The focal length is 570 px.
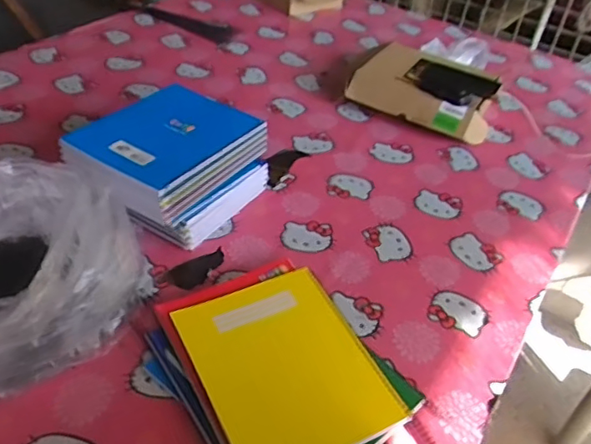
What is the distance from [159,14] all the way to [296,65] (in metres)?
0.452

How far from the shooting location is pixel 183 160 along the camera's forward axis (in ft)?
2.714

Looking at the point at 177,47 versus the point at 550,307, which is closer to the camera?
the point at 177,47

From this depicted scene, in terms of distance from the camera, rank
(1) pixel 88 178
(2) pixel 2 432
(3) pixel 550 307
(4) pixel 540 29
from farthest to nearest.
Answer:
(3) pixel 550 307 > (4) pixel 540 29 > (1) pixel 88 178 > (2) pixel 2 432

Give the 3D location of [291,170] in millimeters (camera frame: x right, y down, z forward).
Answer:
(-7, -95, 1059)

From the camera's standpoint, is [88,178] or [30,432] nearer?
[30,432]

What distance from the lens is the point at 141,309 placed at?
0.748m

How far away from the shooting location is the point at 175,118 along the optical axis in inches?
36.39

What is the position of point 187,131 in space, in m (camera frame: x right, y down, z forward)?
(-0.170, -0.143, 0.897)

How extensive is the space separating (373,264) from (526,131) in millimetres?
623

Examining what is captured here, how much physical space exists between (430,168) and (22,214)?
0.756 m

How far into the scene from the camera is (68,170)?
75.7 centimetres

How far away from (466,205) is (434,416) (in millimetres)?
452

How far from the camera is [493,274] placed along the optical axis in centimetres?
90.1

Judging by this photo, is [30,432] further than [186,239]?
No

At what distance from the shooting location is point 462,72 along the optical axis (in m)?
1.315

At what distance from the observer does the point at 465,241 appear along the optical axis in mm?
959

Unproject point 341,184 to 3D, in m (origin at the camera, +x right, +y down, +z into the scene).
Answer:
(0.085, -0.069, 1.042)

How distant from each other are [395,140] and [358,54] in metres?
0.413

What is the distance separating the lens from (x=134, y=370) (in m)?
0.695

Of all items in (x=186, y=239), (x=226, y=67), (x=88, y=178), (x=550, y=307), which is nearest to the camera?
(x=88, y=178)

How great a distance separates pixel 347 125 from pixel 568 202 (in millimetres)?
458

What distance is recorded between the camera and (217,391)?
685 mm
